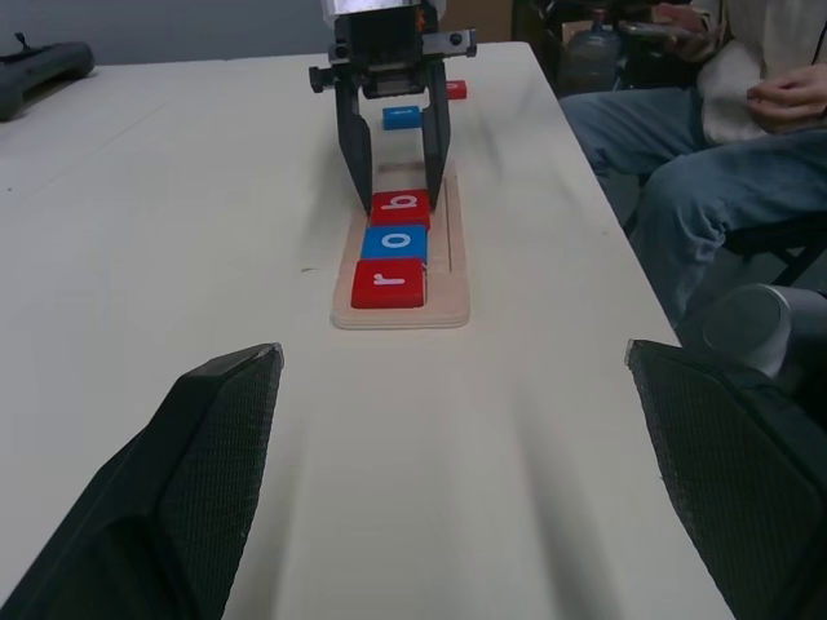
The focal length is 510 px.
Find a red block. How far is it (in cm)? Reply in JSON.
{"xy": [383, 283], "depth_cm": 23.1}
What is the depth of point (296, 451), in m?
0.173
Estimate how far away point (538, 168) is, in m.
0.341
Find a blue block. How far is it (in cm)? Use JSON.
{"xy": [385, 242], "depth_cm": 25.9}
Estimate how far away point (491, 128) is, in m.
0.404
